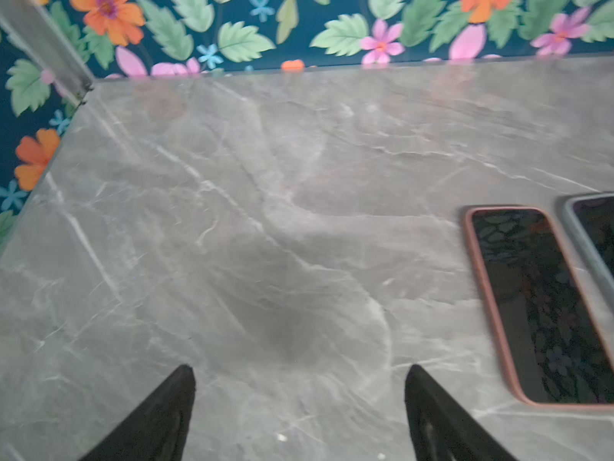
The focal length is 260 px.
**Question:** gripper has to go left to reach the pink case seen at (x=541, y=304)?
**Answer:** no

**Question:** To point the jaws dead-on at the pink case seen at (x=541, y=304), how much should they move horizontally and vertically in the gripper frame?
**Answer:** 20.2 cm to the right, 5.6 cm down

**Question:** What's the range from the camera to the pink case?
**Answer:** 21.2 cm

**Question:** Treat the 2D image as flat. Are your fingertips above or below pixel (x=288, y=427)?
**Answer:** above

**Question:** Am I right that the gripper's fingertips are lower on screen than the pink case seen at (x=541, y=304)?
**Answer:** yes

